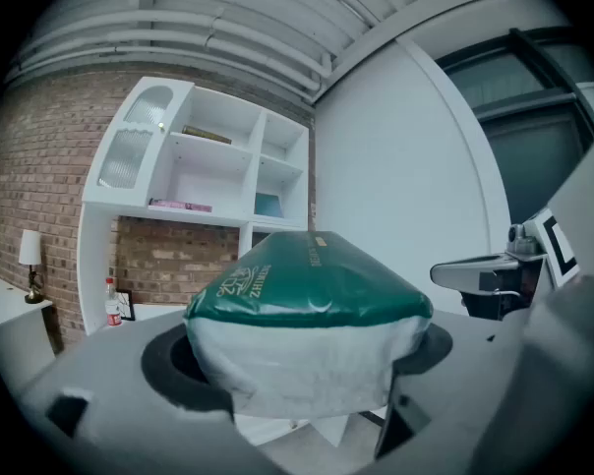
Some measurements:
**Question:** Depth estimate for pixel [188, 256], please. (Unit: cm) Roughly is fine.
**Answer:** Looks like 72 centimeters.

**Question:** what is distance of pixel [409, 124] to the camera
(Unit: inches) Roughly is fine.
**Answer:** It's roughly 24 inches from the lens.

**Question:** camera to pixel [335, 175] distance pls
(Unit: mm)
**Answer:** It's about 1066 millimeters away.

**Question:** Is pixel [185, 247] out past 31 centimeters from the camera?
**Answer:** yep

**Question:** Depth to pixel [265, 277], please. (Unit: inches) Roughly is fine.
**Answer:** Roughly 3 inches.

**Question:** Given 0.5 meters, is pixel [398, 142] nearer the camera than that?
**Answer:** nope

